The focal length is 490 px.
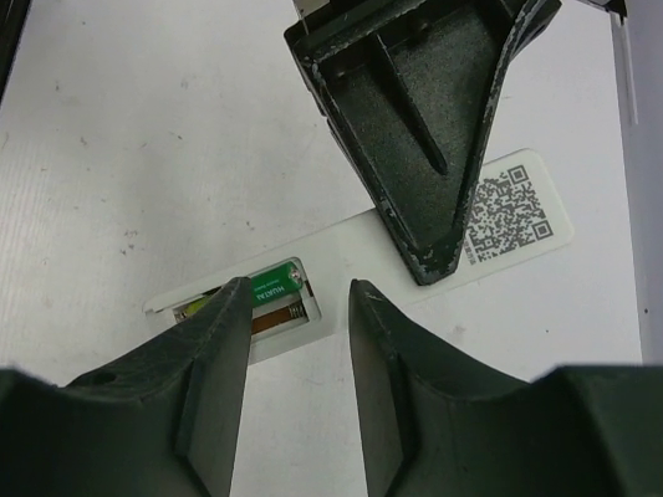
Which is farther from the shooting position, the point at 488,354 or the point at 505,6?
the point at 488,354

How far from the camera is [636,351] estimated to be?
591 millimetres

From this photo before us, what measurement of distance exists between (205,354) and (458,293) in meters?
0.448

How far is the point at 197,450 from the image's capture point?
3.16 inches

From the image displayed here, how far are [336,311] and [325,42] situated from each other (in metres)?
0.085

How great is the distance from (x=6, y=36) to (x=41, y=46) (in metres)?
0.026

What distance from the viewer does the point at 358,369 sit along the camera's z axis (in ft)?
0.433

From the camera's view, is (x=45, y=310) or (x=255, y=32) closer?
(x=45, y=310)

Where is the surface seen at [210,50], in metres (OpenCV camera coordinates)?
(-0.116, -0.190, 0.458)

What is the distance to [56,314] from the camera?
364mm

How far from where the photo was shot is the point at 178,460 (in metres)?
0.069

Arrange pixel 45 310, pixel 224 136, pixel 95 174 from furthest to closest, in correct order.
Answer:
pixel 224 136, pixel 95 174, pixel 45 310

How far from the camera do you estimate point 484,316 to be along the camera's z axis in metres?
0.517

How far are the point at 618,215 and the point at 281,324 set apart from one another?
601 mm

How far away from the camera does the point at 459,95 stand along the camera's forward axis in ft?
0.508

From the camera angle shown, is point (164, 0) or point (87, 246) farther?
point (164, 0)

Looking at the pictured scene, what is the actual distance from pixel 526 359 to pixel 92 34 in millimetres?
529

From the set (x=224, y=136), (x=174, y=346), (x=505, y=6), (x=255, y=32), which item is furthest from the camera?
(x=255, y=32)

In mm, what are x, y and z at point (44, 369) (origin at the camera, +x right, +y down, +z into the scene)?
(-213, 90, 353)

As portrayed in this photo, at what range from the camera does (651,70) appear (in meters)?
0.697

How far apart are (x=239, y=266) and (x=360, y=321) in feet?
0.191

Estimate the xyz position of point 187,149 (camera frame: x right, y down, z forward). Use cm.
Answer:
(-12.9, -8.8, 42.9)

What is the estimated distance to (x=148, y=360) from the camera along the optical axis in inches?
3.33
